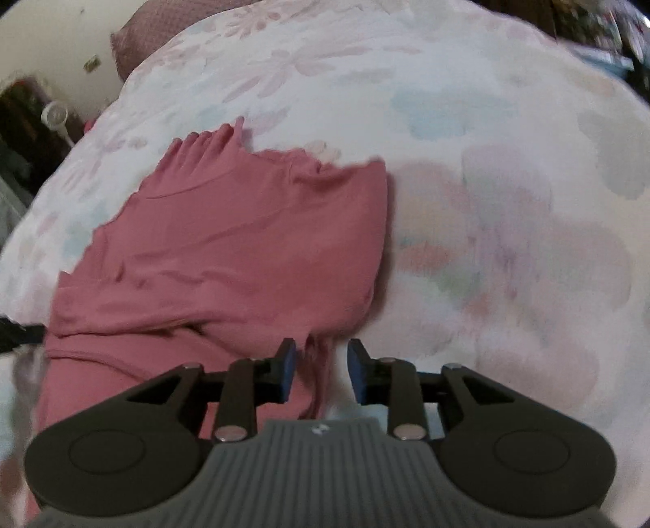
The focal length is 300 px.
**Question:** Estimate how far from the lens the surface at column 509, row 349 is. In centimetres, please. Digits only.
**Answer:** 17.2

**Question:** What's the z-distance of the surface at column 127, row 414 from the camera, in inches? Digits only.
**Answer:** 2.2

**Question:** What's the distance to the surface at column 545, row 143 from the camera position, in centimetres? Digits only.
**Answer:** 24.8

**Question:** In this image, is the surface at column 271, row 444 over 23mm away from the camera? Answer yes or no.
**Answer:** Yes

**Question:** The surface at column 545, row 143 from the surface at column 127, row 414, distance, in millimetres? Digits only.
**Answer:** 395

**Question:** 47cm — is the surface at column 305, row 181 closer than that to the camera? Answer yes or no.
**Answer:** Yes

